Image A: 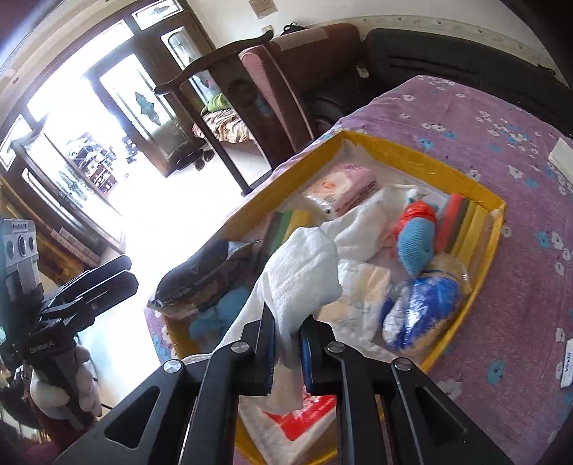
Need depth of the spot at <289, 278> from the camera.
4.1 inches.

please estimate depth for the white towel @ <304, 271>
4.1 inches.

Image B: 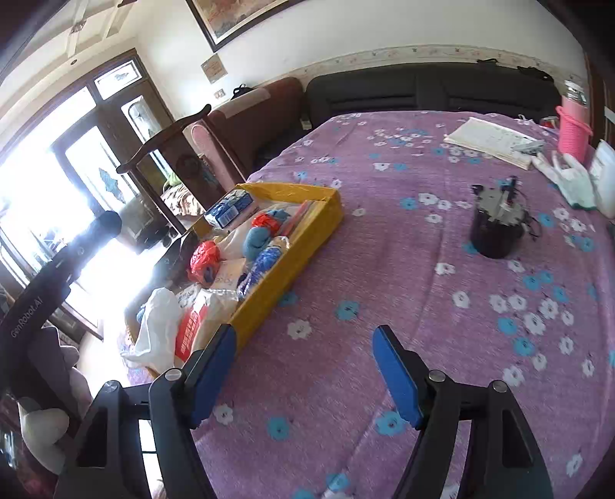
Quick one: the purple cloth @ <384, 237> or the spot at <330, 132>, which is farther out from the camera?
The spot at <330, 132>.

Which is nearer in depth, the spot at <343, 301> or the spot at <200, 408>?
The spot at <200, 408>.

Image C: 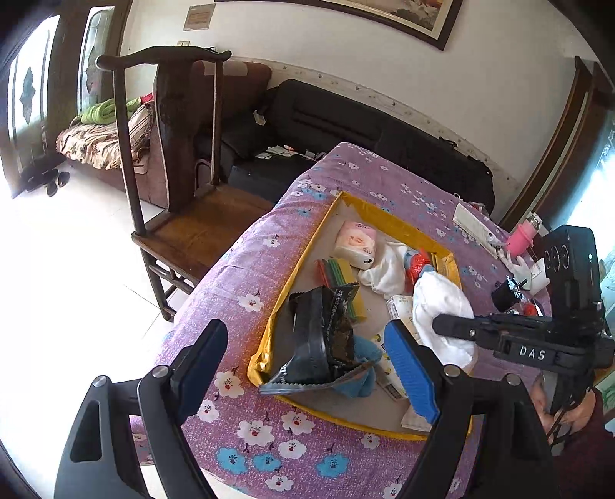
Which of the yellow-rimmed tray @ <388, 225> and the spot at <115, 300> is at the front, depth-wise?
The yellow-rimmed tray @ <388, 225>.

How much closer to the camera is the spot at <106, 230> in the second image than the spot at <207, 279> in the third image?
5.9 inches.

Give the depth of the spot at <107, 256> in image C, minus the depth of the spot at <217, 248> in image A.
30.1 inches.

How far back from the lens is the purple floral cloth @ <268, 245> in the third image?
11.5 inches.

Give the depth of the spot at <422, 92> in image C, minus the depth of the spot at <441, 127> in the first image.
40.2 inches.

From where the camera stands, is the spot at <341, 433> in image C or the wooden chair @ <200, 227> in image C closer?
The spot at <341, 433> in image C.

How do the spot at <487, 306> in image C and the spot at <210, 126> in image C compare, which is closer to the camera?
The spot at <487, 306> in image C.

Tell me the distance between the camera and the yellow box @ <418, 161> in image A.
8.1 inches.

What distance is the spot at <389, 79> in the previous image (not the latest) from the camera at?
42.2 inches.

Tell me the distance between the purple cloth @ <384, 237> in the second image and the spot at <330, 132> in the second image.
18.0 inches.

